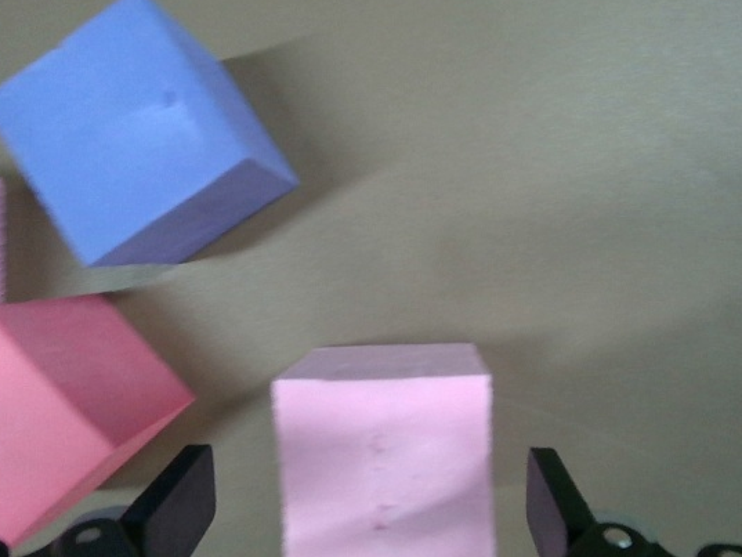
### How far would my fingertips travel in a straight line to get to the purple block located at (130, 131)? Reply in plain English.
About 12.6cm.

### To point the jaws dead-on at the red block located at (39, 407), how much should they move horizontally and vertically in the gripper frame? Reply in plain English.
Slide 9.9cm left and 2.3cm up.

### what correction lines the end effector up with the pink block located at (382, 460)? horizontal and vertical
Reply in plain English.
0.4cm right and 1.0cm up should do it.

